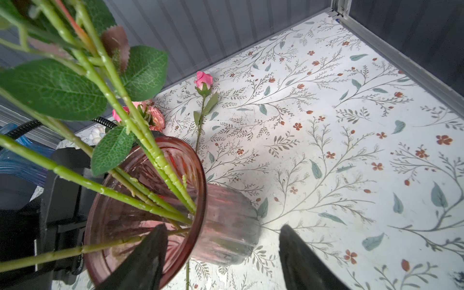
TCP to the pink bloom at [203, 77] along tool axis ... 16.3 inches
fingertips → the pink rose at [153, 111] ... 17.1 inches
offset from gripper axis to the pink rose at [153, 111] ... 7.5 inches left and 1.9 inches down
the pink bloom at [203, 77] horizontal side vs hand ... left
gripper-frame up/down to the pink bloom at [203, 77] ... 1.2 inches up
